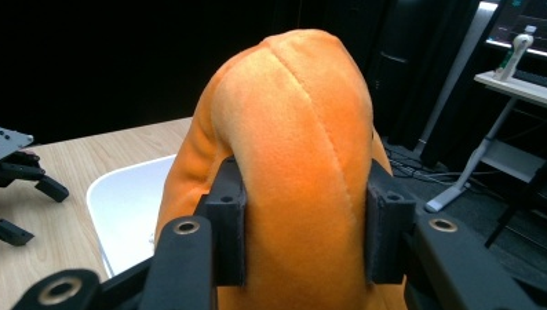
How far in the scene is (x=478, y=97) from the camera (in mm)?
1672

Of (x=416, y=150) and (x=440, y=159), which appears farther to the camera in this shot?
(x=416, y=150)

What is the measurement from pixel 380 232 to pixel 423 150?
2.11 m

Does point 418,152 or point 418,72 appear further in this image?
point 418,152

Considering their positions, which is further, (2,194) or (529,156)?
(529,156)

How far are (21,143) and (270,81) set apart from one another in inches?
15.69

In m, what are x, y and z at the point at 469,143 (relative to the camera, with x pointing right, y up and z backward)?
(1.174, 0.067, -1.792)

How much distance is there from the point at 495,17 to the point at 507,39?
12.2 centimetres

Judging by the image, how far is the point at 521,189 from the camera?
164.8 centimetres

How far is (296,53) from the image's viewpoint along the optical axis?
0.08 m

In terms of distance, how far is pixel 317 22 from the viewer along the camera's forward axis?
61.60 inches

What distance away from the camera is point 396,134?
82.99 inches

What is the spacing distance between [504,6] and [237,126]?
183.6 centimetres

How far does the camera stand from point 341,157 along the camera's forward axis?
7.7 cm

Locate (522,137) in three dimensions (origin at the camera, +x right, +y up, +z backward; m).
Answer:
(1.286, 0.093, -1.538)

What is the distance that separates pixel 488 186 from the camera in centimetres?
175.8

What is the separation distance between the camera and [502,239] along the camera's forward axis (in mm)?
1491
